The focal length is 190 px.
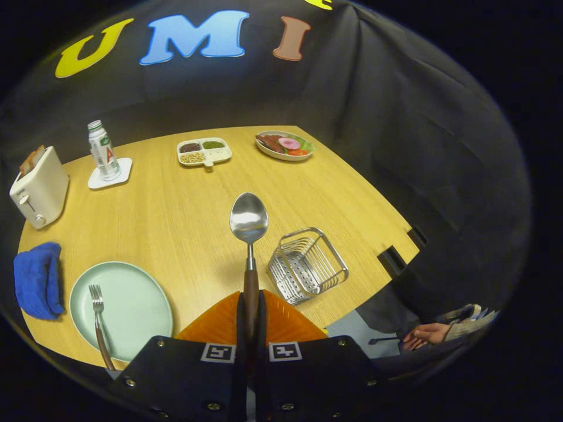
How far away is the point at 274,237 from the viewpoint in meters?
0.35

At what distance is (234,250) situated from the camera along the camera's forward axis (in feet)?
1.02

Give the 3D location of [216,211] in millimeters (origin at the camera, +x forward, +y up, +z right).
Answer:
(367, 0, -128)

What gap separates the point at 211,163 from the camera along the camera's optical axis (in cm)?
45.9

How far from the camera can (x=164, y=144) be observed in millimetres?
530

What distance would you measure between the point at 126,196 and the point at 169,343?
42.4 cm

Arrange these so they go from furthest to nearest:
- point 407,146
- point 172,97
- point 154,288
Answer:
point 407,146, point 172,97, point 154,288

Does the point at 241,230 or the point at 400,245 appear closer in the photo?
the point at 241,230

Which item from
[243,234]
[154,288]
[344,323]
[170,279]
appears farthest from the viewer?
[344,323]

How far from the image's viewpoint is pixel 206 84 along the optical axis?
0.49 m

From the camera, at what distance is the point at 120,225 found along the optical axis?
27.7 centimetres

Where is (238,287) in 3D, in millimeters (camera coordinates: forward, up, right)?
(265, -133, -62)

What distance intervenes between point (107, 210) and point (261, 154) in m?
0.47

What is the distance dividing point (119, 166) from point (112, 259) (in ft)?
1.03

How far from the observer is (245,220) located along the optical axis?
176 mm

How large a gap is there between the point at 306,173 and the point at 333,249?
1.140ft

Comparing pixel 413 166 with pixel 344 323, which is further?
pixel 344 323

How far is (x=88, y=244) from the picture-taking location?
0.22m

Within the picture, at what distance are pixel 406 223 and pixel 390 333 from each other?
3.624ft

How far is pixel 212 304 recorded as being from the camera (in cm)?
23.4

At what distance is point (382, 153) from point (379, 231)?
1.253 ft

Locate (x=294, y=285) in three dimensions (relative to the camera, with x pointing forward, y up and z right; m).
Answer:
(0.264, -0.124, 0.022)
